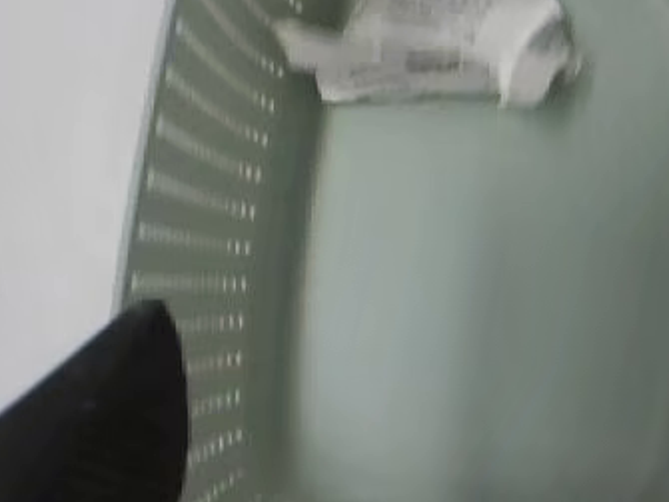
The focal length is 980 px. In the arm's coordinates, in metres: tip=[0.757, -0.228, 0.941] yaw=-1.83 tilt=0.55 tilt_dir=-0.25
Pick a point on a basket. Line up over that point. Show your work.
Basket: at (432, 301)
Going straight down, the gripper lands at: (434, 328)
Gap right in the picture ≈ -0.001 m
Gap up in the picture ≈ 0.007 m
Picture right, in the arm's axes = (cos(yaw), sin(yaw)) = (cos(-1.83), sin(-1.83)) = (-0.256, -0.967)
Picture up, in the arm's axes = (-sin(yaw), cos(yaw)) = (0.967, -0.256)
Move = gap right × picture right + gap up × picture up = -0.001 × (-0.256, -0.967) + 0.007 × (0.967, -0.256) = (0.007, -0.001) m
New position = tip + move = (0.757, -0.228) + (0.007, -0.001) = (0.764, -0.229) m
Length of the move = √(0.007² + (-0.001)²) = 0.007 m
Lined up before moving (within 0.02 m)? 0.007 < 0.02, so yes
